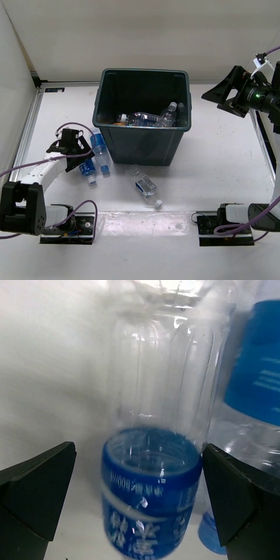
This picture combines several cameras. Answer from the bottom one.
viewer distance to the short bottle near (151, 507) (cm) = 12
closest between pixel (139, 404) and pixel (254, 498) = pixel (254, 498)
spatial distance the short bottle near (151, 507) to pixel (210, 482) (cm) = 4
